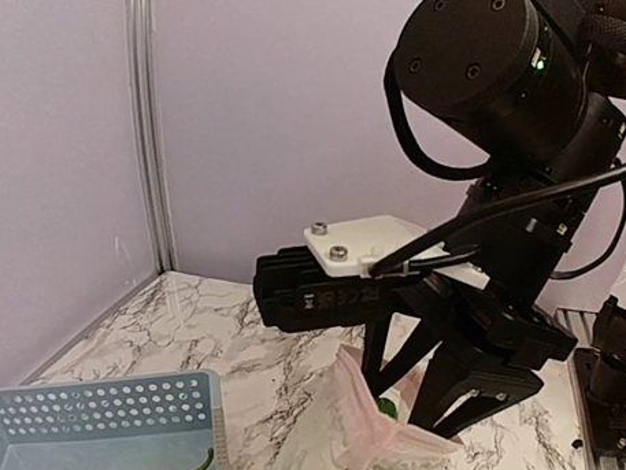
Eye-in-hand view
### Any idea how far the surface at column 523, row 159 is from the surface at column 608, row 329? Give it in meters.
0.370 m.

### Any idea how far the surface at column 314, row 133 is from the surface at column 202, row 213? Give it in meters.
0.268 m.

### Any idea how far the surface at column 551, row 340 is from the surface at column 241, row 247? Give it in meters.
0.691 m.

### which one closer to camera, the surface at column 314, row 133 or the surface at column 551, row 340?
The surface at column 551, row 340.

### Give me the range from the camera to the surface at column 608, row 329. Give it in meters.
0.421 m.

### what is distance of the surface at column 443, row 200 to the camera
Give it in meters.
0.675 m.

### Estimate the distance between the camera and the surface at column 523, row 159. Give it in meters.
0.167 m.

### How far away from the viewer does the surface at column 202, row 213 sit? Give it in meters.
0.834 m.

